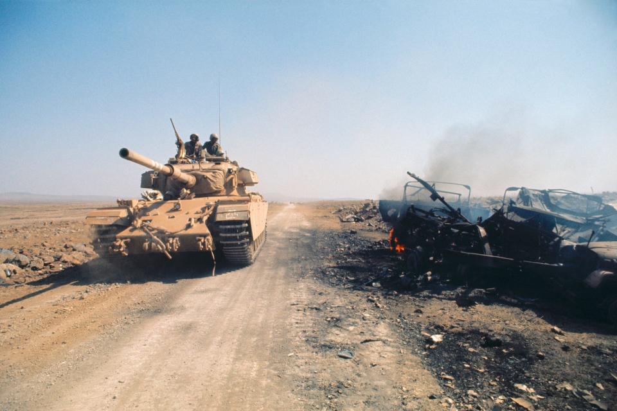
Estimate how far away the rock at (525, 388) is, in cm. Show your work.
Edge pixels: (514, 384), (534, 392)
Actual span ≈ 21.0 cm
Span in the image = √((534 − 514)² + (392 − 384)²) = 22 px
Focal length ≈ 330 px
Depth = focal length × actual span ÷ span in the image = 330 × 21.0 ÷ 22 = 315.0 cm
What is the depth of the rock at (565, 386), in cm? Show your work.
Edge pixels: (555, 386), (573, 387)
Actual span ≈ 17.7 cm
Span in the image = √((573 − 555)² + (387 − 386)²) = 18 px
Depth = focal length × actual span ÷ span in the image = 330 × 17.7 ÷ 18 = 324.5 cm
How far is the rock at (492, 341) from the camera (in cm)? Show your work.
Edge pixels: (482, 340), (503, 342)
Actual span ≈ 26.4 cm
Span in the image = √((503 − 482)² + (342 − 340)²) = 21 px
Depth = focal length × actual span ÷ span in the image = 330 × 26.4 ÷ 21 = 414.9 cm
